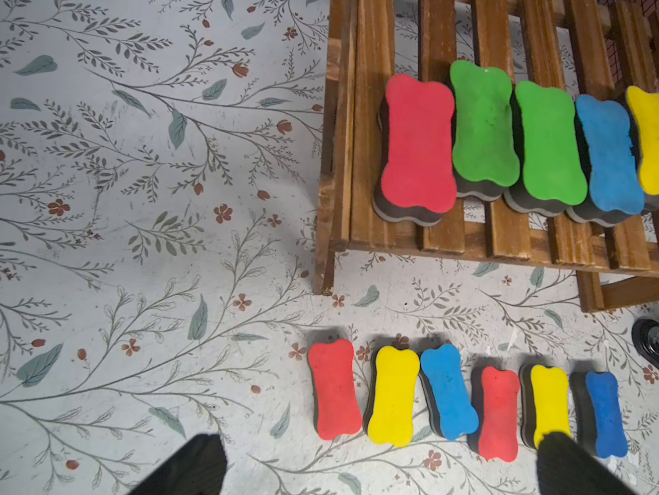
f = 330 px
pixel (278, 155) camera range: 34.4 cm
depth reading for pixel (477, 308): 31.4 cm
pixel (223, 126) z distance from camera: 34.8 cm
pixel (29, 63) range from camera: 34.9 cm
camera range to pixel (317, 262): 20.9 cm
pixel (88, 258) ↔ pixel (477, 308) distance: 34.5 cm
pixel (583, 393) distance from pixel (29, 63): 58.7 cm
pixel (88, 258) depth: 30.2 cm
